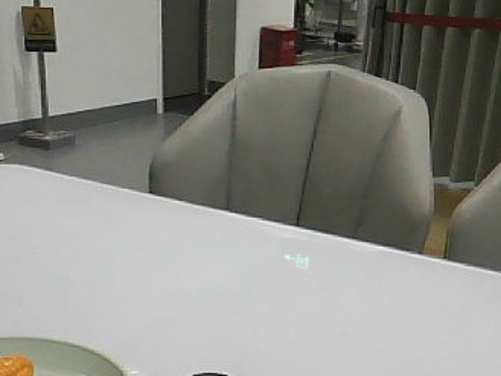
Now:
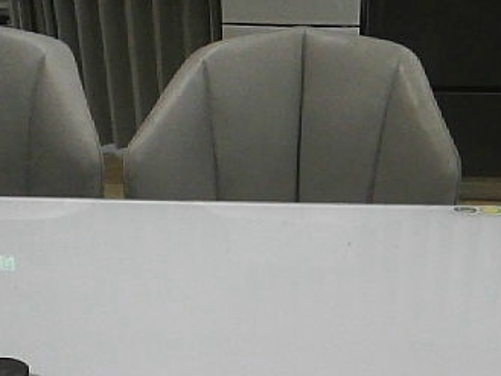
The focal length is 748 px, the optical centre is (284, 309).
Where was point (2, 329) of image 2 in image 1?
[330, 374]
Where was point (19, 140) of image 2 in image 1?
[359, 181]
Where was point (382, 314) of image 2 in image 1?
out of view
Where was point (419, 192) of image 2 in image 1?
out of view
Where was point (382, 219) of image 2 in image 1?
out of view
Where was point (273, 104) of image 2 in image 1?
out of view
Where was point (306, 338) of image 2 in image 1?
out of view
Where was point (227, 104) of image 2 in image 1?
out of view
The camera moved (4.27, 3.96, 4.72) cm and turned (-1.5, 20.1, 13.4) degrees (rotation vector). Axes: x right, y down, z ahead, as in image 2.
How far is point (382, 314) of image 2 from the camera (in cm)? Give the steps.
Match in image 1: out of view, so can't triangulate
Depth ≈ 60.9 cm
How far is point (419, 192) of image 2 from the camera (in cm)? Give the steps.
Match in image 1: out of view, so can't triangulate
Depth ≈ 103.9 cm
